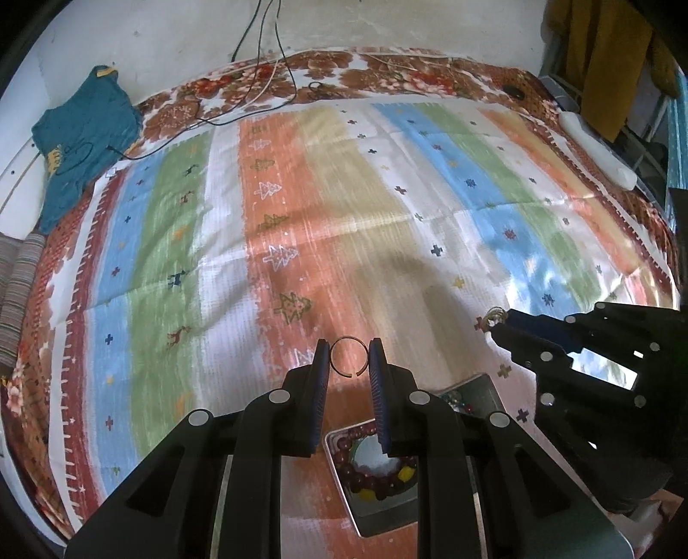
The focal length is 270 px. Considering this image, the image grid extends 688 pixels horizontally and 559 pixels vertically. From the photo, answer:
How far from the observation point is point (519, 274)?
302mm

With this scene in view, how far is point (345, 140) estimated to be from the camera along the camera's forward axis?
0.440m

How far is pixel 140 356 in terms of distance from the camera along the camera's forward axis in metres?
0.235

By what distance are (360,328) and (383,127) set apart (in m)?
0.420

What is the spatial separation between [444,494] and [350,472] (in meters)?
0.185

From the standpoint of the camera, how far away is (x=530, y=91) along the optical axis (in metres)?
0.642

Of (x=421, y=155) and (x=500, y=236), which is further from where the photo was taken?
(x=421, y=155)

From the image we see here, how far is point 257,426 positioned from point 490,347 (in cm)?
25.8

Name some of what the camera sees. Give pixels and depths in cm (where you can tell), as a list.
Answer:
- striped cloth (300,214): 34.5 cm
- teal garment (81,142)
- red bead bracelet (369,483)
- metal tray (378,516)
- thin open metal bangle (349,339)

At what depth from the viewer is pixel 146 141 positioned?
48.8 cm

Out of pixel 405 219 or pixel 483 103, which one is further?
pixel 483 103

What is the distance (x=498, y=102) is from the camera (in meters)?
0.632

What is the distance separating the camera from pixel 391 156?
1.372 feet

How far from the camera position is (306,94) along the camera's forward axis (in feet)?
1.842

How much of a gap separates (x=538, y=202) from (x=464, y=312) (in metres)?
0.320

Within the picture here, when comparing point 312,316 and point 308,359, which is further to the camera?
point 312,316

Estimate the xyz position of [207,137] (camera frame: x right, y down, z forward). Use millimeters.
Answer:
(-297, -310, 458)

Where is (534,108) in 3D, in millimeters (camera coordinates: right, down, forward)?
(711, -651, 641)
